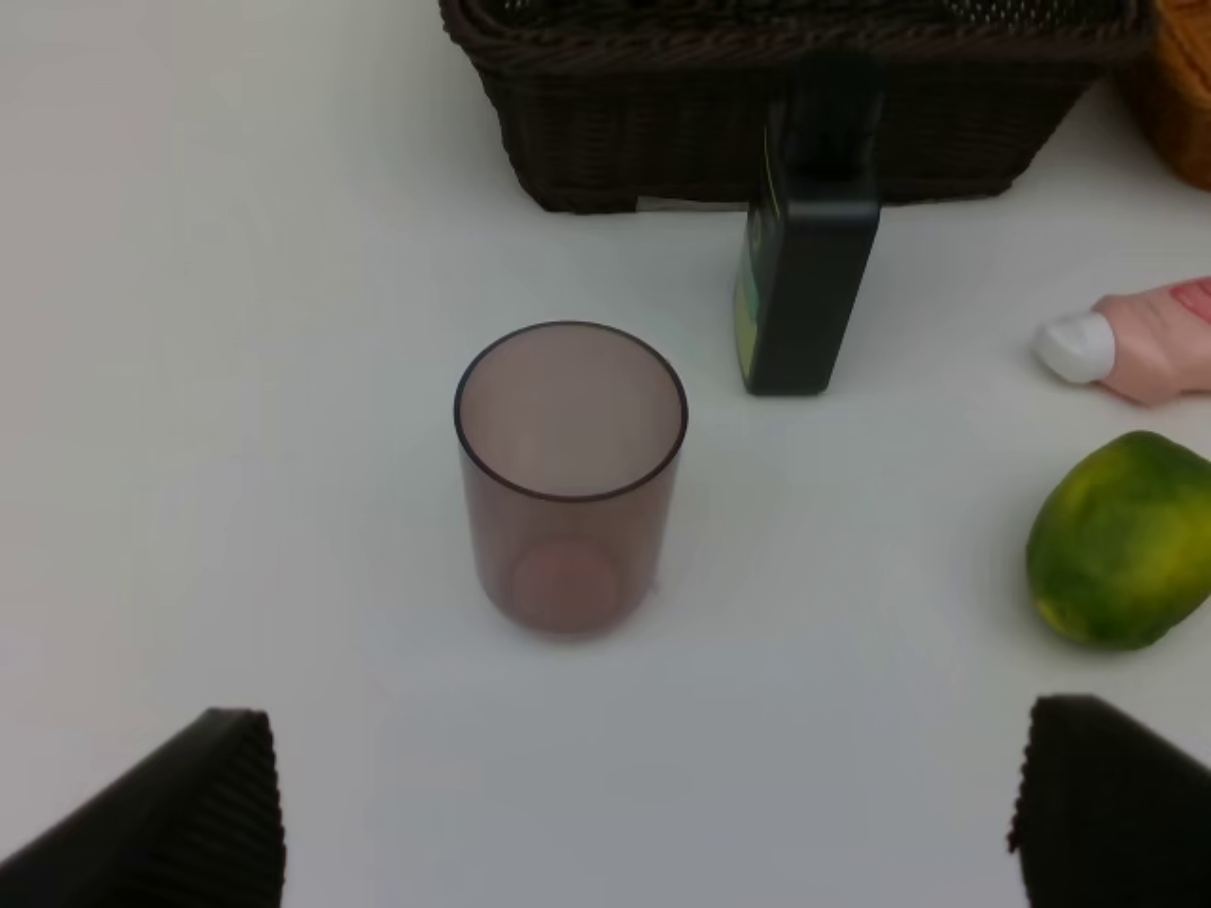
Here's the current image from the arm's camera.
the translucent purple-brown cup at (570, 475) measured width:
7.0 centimetres
the translucent purple-brown cup at (570, 475) distance from lens:
41.3 centimetres
